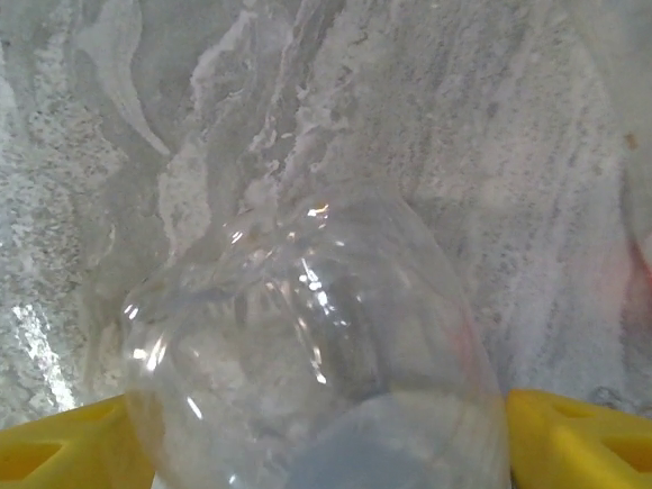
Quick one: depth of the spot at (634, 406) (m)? around 0.165 meters
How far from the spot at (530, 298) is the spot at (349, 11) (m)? around 0.100 meters
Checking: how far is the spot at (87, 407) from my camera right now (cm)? around 8.1 centimeters
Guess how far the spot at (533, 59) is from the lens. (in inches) around 4.8 inches
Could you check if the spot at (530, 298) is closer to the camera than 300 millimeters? yep
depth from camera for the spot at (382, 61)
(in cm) around 11.0 centimeters
